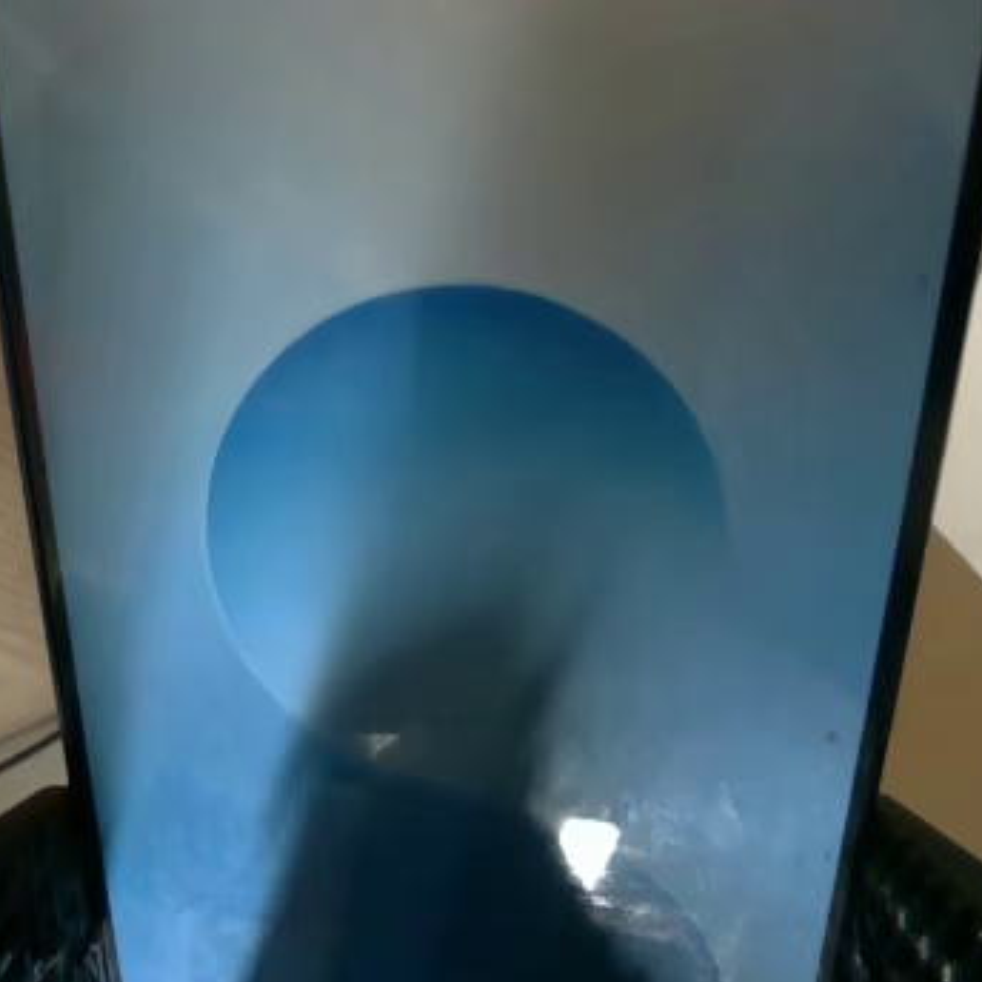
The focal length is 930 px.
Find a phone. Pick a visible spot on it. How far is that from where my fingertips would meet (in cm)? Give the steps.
Where the fingertips would meet: at (466, 843), depth ≈ 9.5 cm
Phone: at (483, 275), depth ≈ 6.9 cm
Forward = object depth − fingertip depth = 6.9 − 9.5 = -2.6 cm
Right of the fingertips ≈ 0.2 cm
Down from the fingertips ≈ -5.2 cm
Distance = √(forward² + right² + down²) = √((-2.6)² + 0.2² + (-5.2)²) = 5.8 cm
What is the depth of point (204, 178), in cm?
6.8
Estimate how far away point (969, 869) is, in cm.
7.5
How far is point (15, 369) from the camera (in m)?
0.076
